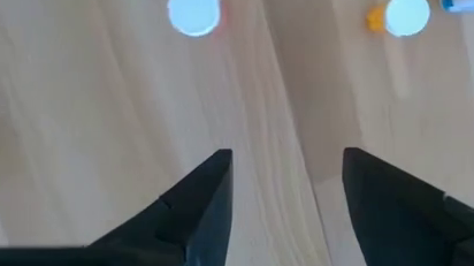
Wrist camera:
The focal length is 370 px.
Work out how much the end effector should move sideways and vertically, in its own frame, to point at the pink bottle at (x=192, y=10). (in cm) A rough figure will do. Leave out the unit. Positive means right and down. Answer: (-4, -3)
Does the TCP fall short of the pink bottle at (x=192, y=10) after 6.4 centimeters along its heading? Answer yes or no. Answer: Yes.
